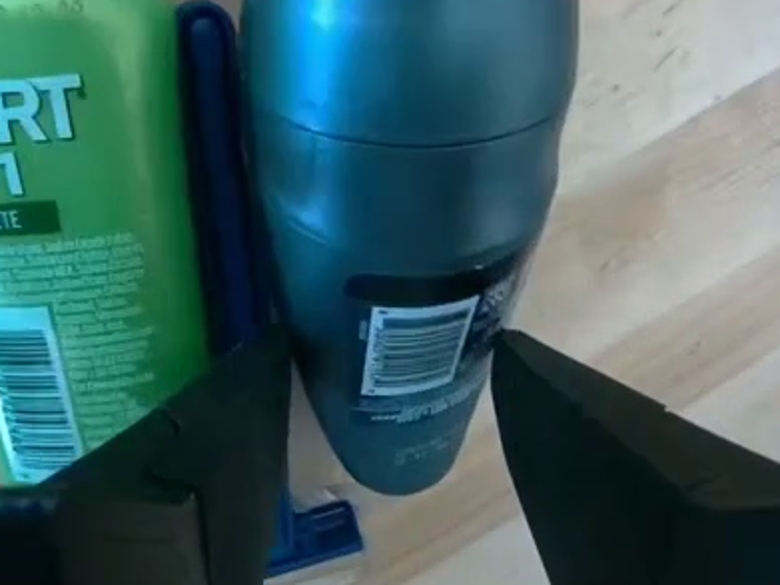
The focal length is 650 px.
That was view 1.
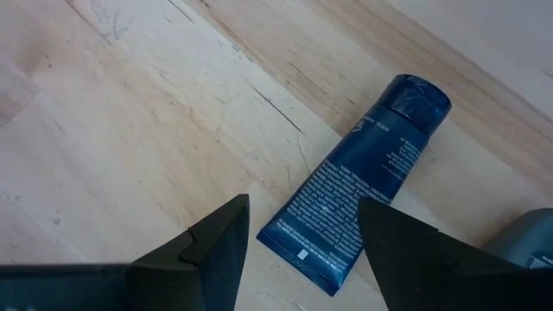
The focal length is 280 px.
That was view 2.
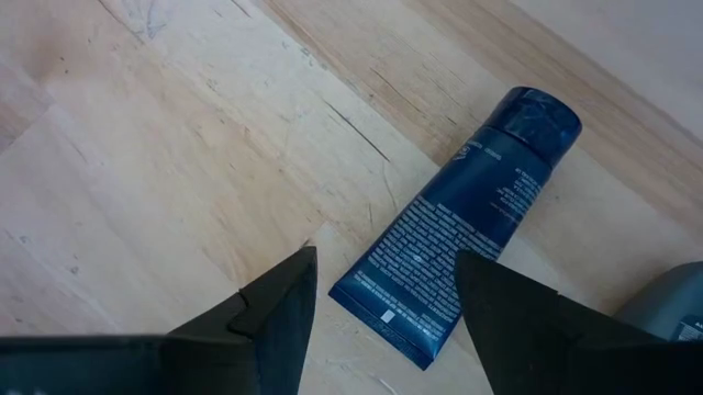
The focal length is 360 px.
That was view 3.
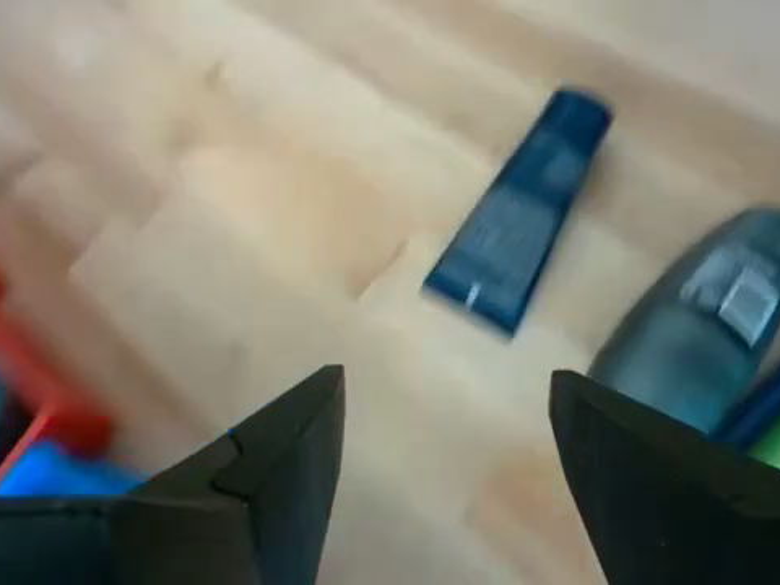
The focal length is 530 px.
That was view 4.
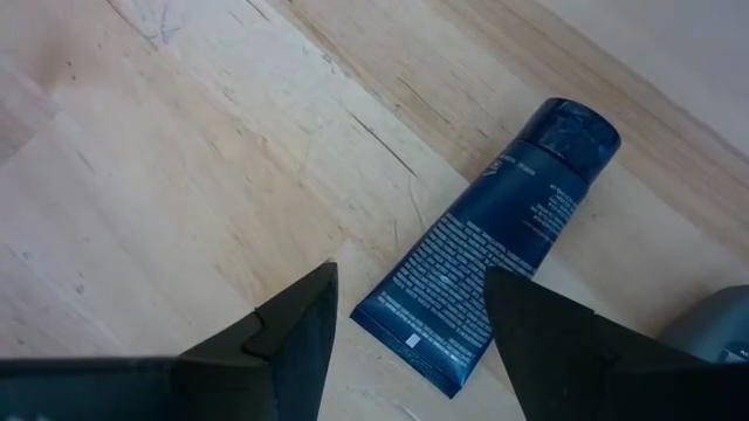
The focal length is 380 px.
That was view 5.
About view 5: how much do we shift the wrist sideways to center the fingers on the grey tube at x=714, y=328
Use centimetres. For the grey tube at x=714, y=328: 10.6 cm to the right.
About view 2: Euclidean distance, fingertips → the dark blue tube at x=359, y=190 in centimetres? approx 3.6 cm
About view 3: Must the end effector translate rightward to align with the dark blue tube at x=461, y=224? yep
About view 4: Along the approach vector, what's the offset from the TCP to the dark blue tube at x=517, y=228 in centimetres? 12.7 cm in the pointing direction.
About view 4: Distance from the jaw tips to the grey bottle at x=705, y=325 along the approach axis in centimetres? 7.9 cm more.
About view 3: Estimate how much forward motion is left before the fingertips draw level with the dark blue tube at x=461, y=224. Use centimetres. Something like 2.3 cm.
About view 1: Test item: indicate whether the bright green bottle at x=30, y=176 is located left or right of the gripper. left
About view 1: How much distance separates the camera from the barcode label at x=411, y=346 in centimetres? Somewhere near 9.7 cm.
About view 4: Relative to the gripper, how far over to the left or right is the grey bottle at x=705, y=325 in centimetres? 10.1 cm to the right or so.
